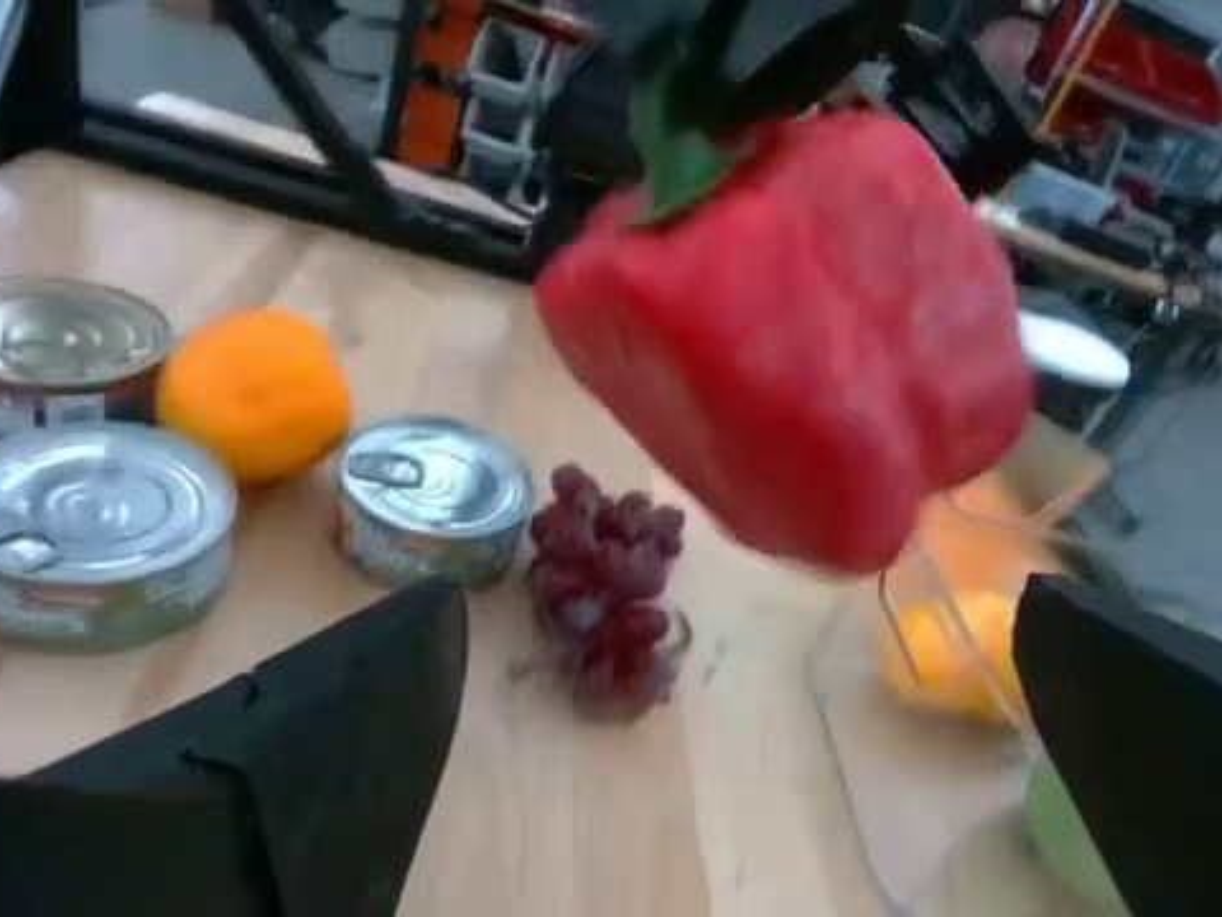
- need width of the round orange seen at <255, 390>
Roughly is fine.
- roughly 71 millimetres
